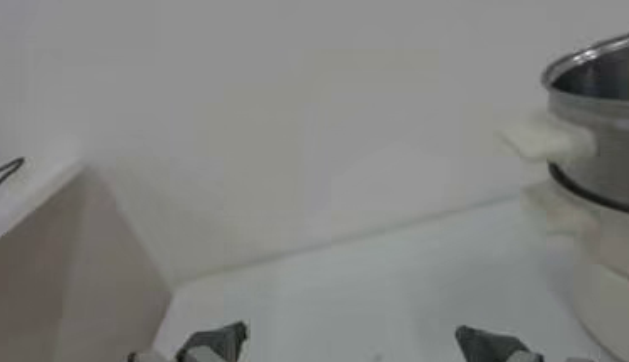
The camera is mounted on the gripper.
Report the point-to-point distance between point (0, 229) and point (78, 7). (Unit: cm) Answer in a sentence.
The vector from point (0, 229) to point (78, 7) has a length of 28.9 centimeters.
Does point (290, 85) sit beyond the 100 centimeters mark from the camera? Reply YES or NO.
NO.
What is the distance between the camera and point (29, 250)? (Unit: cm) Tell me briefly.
The camera depth at point (29, 250) is 76.4 centimeters.
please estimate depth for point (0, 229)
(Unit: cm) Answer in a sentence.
The distance between the camera and point (0, 229) comes out to 52.9 centimeters.
